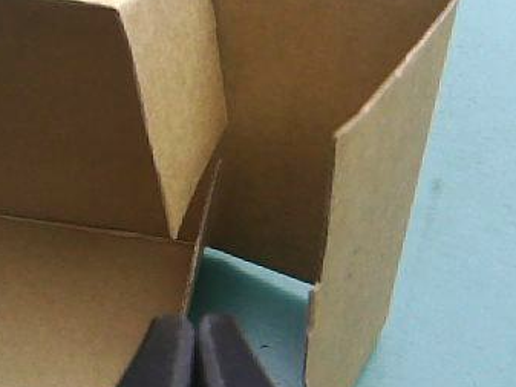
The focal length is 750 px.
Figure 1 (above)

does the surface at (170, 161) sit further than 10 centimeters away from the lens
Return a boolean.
True
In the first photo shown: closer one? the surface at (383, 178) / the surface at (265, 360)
The surface at (383, 178).
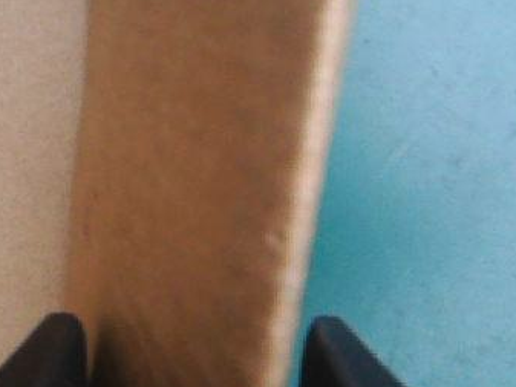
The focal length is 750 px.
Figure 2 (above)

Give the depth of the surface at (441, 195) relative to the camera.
17.0 centimeters.
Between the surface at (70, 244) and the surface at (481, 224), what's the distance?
8.9 centimeters.
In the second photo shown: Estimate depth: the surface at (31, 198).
17.1 centimeters.
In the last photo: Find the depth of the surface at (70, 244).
16.2 centimeters.
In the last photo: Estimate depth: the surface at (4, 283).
17.5 centimeters.
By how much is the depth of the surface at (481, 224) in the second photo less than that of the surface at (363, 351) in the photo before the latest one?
19.1 centimeters.
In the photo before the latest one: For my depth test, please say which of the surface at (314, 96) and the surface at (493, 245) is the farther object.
The surface at (493, 245).
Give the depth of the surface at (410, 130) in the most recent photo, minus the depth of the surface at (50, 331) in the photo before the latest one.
-16.4 centimeters.
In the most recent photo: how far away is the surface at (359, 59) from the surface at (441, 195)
3.5 centimeters.
